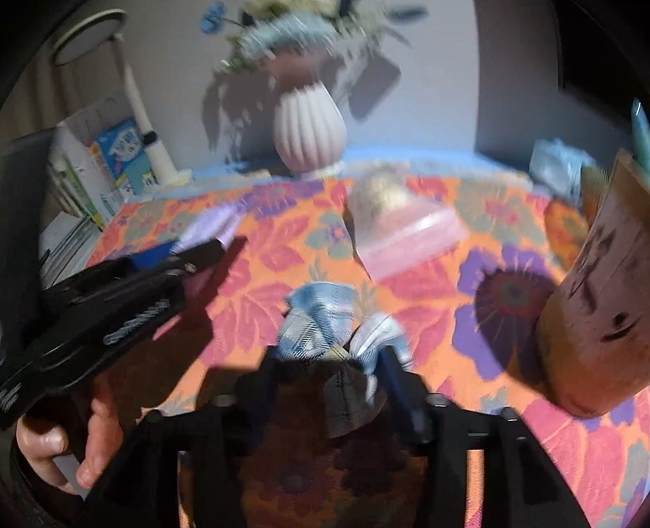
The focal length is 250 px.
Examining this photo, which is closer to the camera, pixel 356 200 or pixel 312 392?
pixel 312 392

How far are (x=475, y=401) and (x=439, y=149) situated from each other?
1.280 feet

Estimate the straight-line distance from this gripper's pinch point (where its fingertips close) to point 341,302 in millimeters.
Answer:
29

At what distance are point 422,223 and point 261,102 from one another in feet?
1.239

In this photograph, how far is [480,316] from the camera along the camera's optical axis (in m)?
0.137

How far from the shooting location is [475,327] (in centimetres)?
13.3

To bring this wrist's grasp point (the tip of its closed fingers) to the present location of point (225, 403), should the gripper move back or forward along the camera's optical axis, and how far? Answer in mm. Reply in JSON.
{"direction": "back", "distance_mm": 56}

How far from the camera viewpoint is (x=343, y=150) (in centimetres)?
28.4

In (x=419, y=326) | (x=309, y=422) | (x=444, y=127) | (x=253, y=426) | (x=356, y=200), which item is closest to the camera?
(x=253, y=426)

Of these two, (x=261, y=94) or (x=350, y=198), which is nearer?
(x=350, y=198)

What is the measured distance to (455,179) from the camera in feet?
0.790

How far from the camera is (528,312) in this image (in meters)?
0.130

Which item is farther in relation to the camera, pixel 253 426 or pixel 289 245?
pixel 289 245

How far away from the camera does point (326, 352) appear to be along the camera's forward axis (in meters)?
0.118

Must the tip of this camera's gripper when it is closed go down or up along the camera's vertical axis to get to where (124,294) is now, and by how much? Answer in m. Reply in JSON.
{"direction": "up", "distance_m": 0.034}

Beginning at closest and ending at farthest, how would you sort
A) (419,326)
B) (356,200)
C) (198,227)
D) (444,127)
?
(419,326)
(198,227)
(356,200)
(444,127)

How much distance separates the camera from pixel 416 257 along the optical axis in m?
0.171

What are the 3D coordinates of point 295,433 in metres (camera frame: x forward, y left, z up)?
(0.113, 0.017, -0.076)

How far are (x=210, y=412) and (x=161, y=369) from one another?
0.382 ft

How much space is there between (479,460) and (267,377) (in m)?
0.111

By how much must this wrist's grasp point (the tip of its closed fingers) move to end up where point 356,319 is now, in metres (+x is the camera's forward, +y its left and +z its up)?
(0.024, -0.016, 0.017)

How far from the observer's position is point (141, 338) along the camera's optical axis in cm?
7.9

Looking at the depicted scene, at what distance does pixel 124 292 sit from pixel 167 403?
96 mm

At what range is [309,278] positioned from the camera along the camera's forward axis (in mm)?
183

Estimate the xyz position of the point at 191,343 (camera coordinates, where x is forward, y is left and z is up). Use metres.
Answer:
(0.160, 0.099, -0.040)

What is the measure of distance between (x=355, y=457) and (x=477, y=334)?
0.098m

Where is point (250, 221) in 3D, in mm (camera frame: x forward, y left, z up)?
(250, 83, 70)
